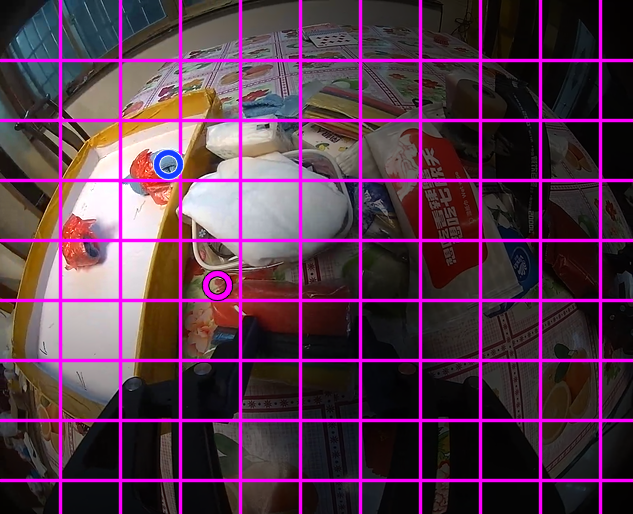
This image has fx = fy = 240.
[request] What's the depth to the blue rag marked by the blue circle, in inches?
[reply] Around 7 in.
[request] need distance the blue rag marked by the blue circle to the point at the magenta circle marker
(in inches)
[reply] Around 5 in.
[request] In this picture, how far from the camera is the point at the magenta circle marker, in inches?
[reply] Around 6 in.
